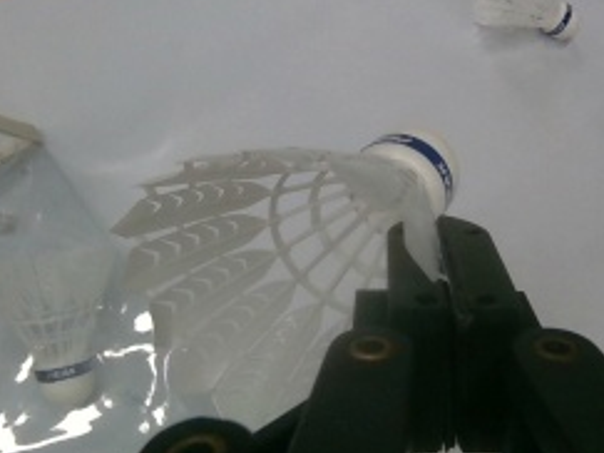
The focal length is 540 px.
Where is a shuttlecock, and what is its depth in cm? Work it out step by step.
Pixel: (45, 284)
Edge pixels: (47, 252), (47, 396)
Size in pixels = 396 - 252 = 144 px
Actual size ≈ 7.7 cm
Distance = focal length · actual size / size in pixels = 540 · 7.7 / 144 = 28.9 cm
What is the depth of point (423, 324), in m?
0.083
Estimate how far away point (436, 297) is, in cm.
8.8
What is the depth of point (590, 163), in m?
0.412
